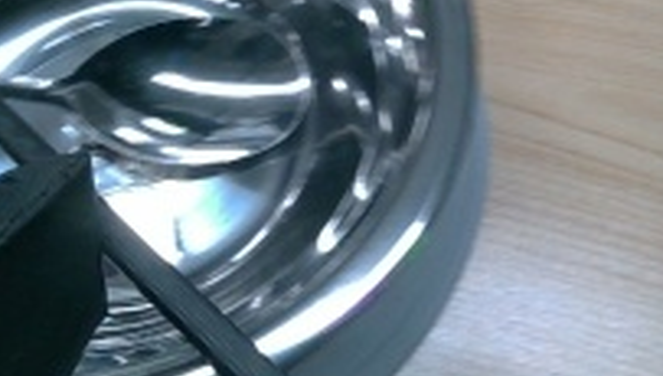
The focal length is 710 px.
(1) Camera distance of the surface at 377,289?
Solution: I'd estimate 106 millimetres.
(2) Calculate the distance from the slim metal utensil at 129,86 to the surface at 112,305.
Solution: Roughly 46 millimetres.
(3) Is the slim metal utensil at 129,86 at a shallower depth than the surface at 602,57?
Solution: yes
(4) The surface at 599,374 to the surface at 658,50, how far?
Solution: I'd say 88 millimetres.
